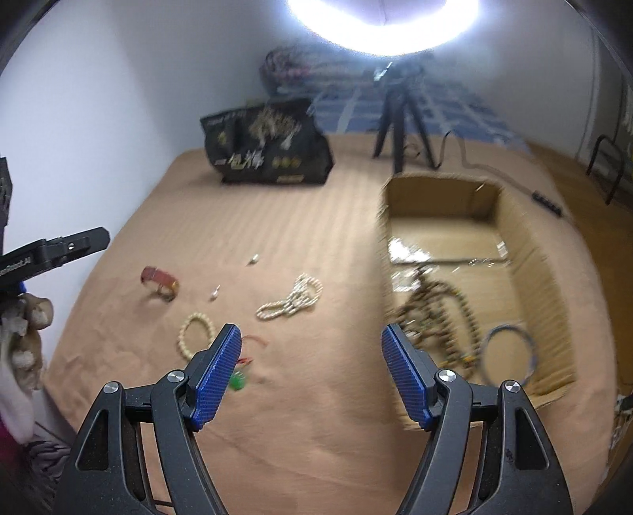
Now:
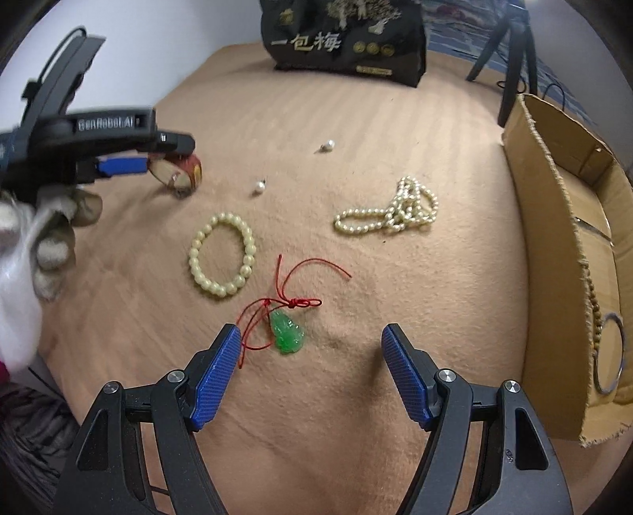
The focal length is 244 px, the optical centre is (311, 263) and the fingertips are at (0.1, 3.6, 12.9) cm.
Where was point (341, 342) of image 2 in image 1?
[264, 380]
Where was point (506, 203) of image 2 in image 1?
[378, 273]
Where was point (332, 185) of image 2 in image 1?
[256, 288]
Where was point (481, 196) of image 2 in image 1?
[356, 273]
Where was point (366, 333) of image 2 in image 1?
[277, 373]
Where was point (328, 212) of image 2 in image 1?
[254, 307]
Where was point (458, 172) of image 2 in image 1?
[341, 259]
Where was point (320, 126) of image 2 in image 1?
[250, 241]
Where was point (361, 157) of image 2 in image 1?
[274, 264]
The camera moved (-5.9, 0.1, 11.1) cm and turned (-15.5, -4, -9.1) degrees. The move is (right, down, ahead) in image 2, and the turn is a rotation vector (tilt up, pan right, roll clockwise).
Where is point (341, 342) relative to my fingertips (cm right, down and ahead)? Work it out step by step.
Match in image 1: (264, 380)
Lens distortion: too large to triangulate
Depth ~ 12.8 cm
Right of the camera ~ 1.6 cm
Down from the camera ~ 4.3 cm
From the fingertips = (right, down, depth) - fingertips = (1.6, 4.3, 12.8) - (0.1, 3.6, 12.9) = (1.5, 0.7, -0.1) cm
Would the fingertips close on that exact spot? yes
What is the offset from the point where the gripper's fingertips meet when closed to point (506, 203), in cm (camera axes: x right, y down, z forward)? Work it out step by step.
Match in image 1: (378, 273)
Lens distortion: too large to triangulate
Depth ~ 14.3 cm
Right of the camera ~ 15.5 cm
Down from the camera ~ -4.7 cm
From the fingertips = (right, down, depth) - fingertips = (15.5, -4.7, 14.3) - (0.1, 3.6, 12.9) = (15.4, -8.3, 1.4) cm
Would the fingertips close on that exact spot? no
